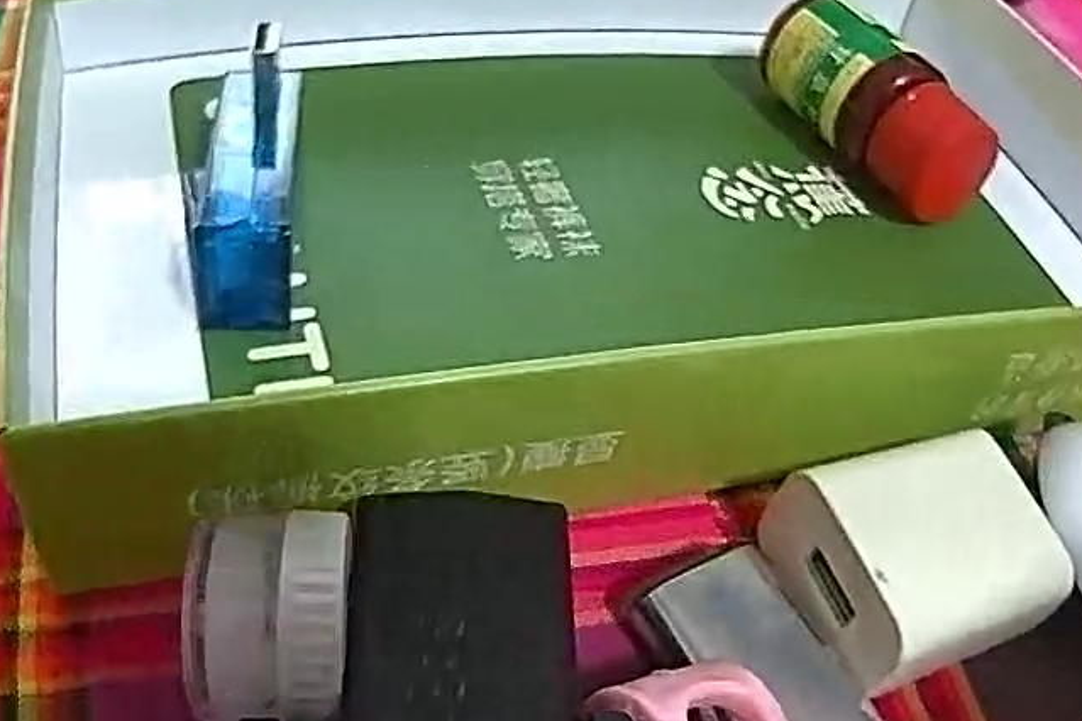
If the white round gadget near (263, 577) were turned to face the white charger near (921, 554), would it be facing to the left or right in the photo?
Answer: Right.
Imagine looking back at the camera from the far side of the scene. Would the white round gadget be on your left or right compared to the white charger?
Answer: Right.
